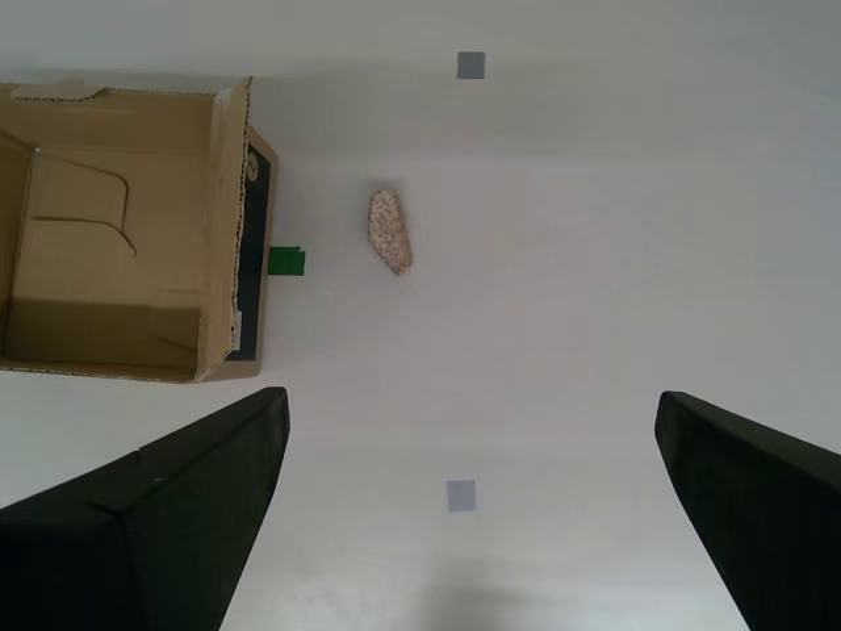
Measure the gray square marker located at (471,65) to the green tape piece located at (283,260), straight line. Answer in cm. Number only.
23.5
